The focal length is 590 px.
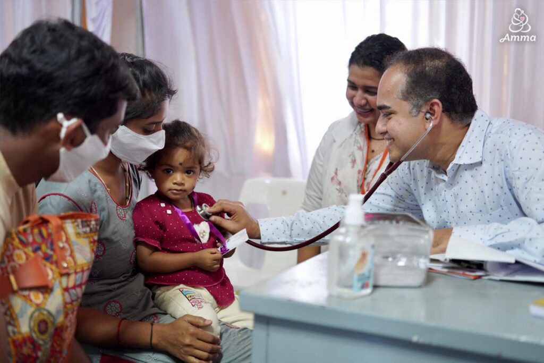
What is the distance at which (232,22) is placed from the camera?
358 centimetres

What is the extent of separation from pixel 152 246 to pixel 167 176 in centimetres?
26

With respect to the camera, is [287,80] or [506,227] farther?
[287,80]

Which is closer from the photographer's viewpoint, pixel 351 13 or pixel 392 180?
pixel 392 180

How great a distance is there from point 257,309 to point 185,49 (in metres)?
2.83

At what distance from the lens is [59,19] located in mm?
1275

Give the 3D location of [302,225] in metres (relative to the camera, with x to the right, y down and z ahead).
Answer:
(0.11, 0.15, 2.05)

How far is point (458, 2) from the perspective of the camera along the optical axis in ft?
9.93

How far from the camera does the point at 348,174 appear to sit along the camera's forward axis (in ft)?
8.69

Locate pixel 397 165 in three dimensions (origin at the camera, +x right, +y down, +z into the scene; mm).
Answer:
(408, -52, 1914)

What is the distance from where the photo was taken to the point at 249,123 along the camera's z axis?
361 centimetres

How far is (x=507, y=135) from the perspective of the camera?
1.74 metres

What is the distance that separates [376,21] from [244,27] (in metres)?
0.82

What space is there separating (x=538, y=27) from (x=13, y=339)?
270 centimetres

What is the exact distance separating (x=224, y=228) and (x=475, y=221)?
2.66 feet

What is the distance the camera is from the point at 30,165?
1265 millimetres

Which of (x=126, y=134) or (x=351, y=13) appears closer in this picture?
(x=126, y=134)

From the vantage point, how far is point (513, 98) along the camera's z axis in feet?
9.68

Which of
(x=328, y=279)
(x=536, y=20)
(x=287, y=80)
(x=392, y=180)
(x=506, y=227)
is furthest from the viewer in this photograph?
(x=287, y=80)

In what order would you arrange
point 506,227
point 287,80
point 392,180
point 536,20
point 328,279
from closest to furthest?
point 328,279 → point 506,227 → point 392,180 → point 536,20 → point 287,80

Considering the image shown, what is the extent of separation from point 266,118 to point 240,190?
50 cm

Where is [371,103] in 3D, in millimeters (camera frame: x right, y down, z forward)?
(433, -341, 2568)

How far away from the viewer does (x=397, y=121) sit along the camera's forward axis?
6.07ft
